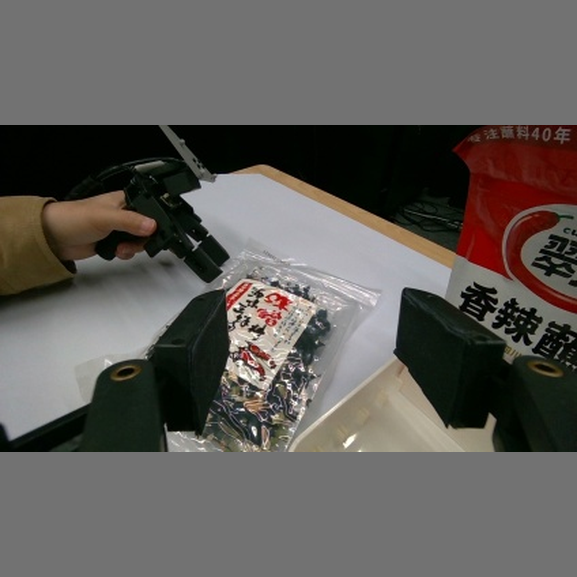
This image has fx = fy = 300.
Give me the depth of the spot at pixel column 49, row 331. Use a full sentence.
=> The range from the camera to the spot at pixel column 49, row 331 is 31.9 cm.
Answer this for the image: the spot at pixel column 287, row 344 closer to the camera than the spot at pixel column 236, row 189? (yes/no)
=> yes
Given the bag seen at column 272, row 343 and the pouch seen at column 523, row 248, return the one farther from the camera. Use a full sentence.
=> Out of the bag seen at column 272, row 343 and the pouch seen at column 523, row 248, the one further from the camera is the bag.
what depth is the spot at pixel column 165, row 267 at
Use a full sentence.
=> The range from the camera to the spot at pixel column 165, row 267 is 40.3 cm.
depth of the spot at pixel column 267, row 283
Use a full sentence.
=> The spot at pixel column 267, row 283 has a depth from the camera of 35.7 cm.
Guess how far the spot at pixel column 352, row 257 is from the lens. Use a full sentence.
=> The spot at pixel column 352, row 257 has a depth from the camera of 42.9 cm.
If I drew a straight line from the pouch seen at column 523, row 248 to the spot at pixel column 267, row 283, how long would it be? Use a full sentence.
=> The vector from the pouch seen at column 523, row 248 to the spot at pixel column 267, row 283 has a length of 24.5 cm.
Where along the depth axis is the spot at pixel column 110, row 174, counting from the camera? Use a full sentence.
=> The distance from the camera to the spot at pixel column 110, row 174 is 33.0 cm.
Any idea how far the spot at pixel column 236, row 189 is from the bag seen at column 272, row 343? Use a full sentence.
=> The Euclidean distance from the spot at pixel column 236, row 189 to the bag seen at column 272, row 343 measures 40.1 cm.
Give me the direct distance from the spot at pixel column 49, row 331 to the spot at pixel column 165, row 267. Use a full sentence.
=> distance from the spot at pixel column 49, row 331 to the spot at pixel column 165, row 267 is roughly 14.6 cm
